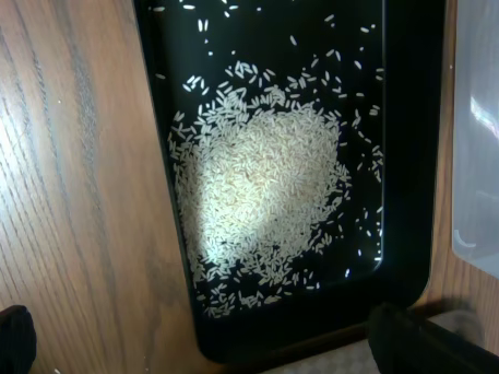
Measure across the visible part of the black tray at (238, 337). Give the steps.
Real size ≈ 19.2 cm
Edges: (168, 181), (434, 181)
Size in the image = 434 - 168 = 266 px
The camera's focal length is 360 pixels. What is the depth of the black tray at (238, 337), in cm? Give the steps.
Depth = focal length × real size / size in the image = 360 × 19.2 / 266 = 26.0 cm
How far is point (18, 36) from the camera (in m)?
0.203
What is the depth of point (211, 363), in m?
0.300
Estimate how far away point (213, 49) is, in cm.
22.7
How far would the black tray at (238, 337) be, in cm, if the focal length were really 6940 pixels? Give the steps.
Depth = focal length × real size / size in the image = 6940 × 19.2 / 266 = 500.9 cm
